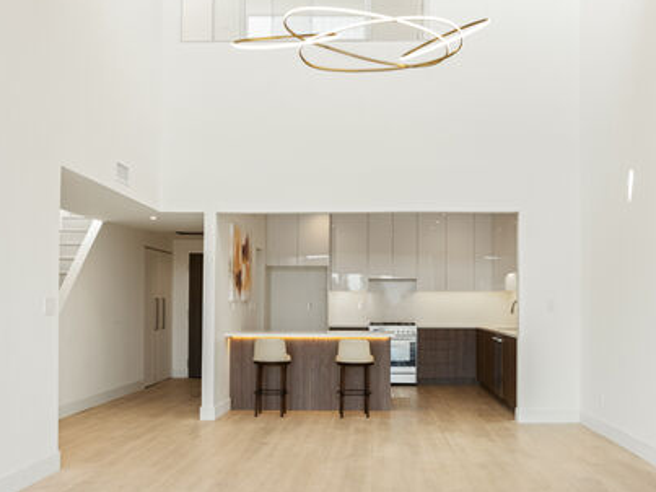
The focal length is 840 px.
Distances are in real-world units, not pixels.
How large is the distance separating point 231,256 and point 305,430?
257 centimetres

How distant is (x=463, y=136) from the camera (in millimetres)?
8923

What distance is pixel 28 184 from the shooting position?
5.51 m

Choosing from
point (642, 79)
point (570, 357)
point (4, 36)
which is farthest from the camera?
point (570, 357)

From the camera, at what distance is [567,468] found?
6059 mm

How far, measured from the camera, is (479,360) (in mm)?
12114

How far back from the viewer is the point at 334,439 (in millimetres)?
7460

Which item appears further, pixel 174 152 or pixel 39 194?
pixel 174 152

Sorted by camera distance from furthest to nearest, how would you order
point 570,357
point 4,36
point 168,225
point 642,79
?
point 168,225 > point 570,357 > point 642,79 > point 4,36

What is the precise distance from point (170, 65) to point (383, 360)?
3.96 metres

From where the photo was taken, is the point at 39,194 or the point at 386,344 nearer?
the point at 39,194

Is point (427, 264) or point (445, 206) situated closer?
point (445, 206)

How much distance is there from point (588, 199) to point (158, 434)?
4719 mm

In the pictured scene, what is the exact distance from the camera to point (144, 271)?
468 inches

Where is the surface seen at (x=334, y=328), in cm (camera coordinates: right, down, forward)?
(12, 123, 1239)

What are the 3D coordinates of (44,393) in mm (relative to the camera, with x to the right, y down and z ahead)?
(-1915, 1011, 5785)

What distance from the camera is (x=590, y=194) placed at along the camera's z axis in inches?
325

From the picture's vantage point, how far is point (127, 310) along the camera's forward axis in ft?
36.6

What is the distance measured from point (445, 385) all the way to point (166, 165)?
572 cm

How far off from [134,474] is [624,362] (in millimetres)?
4042

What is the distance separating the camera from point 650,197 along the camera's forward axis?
6.32 meters

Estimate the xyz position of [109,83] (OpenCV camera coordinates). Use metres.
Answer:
(-1.83, -1.36, 7.29)

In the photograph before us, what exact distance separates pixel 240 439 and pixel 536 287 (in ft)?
11.3
